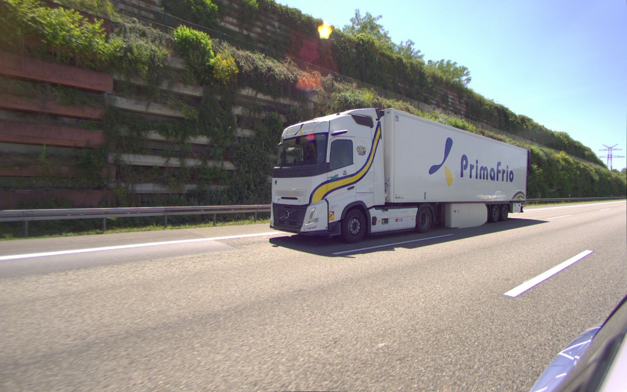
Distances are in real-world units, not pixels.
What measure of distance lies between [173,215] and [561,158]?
73312 millimetres

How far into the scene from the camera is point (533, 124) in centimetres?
7027

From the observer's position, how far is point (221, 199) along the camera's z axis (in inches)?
640

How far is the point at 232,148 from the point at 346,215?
1026 centimetres

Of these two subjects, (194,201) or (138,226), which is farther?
(194,201)

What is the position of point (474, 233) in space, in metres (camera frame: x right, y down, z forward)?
(5.72, 1.38, 11.23)

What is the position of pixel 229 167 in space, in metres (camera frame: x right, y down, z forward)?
(-4.32, -1.32, 17.58)

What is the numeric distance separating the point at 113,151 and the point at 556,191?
67.2m

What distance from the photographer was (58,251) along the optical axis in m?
7.76

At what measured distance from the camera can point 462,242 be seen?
9460 millimetres

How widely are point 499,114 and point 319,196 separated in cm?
6139

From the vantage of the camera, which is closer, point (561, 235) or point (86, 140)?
point (561, 235)

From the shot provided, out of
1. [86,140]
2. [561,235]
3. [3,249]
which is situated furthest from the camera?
[86,140]

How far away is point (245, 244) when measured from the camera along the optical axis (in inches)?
341

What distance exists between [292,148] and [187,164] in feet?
25.9

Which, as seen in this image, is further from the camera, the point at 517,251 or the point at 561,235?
the point at 561,235

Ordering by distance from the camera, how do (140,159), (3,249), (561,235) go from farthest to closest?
(140,159) → (561,235) → (3,249)

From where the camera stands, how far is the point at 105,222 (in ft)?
36.7

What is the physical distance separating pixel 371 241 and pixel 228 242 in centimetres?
407

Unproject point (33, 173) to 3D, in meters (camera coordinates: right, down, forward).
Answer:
(-10.44, -0.67, 12.29)

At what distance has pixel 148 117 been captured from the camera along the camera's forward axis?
15900 millimetres

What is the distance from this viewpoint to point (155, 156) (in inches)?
594

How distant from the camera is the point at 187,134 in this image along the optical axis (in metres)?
16.2
